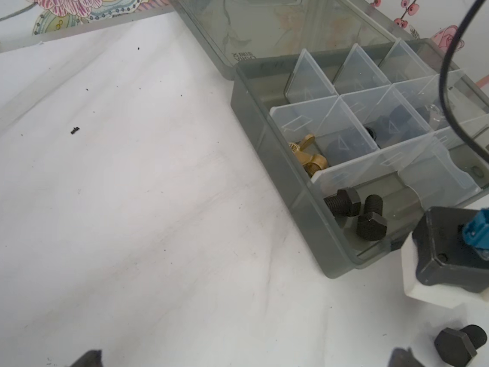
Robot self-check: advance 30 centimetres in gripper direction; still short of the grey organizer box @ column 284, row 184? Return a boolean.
False
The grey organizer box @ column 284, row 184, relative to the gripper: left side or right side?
Right, judging by the image.
